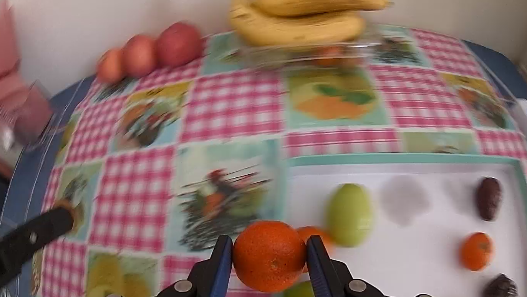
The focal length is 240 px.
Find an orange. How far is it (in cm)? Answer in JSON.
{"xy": [270, 256], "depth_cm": 10.8}
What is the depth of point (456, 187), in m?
0.19
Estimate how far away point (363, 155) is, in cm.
19.0
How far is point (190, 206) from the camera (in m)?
0.23
